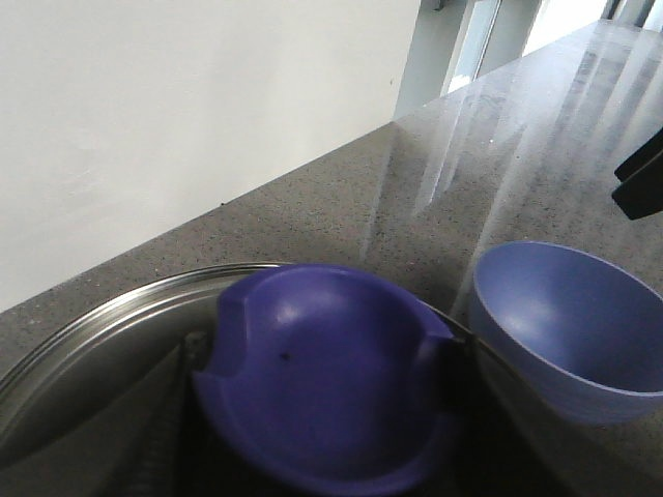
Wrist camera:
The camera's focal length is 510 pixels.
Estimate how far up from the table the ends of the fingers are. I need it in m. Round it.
0.19 m
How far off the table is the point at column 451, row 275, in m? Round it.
0.00 m
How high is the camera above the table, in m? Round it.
0.28 m
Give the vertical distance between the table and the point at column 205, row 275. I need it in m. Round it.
0.14 m
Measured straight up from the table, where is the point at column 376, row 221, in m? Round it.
0.00 m
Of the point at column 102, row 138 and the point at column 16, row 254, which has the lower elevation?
the point at column 16, row 254
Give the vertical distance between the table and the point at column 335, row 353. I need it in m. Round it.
0.19 m
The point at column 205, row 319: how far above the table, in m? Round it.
0.14 m
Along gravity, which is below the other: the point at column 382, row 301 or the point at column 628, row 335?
the point at column 628, row 335
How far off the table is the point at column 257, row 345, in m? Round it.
0.19 m
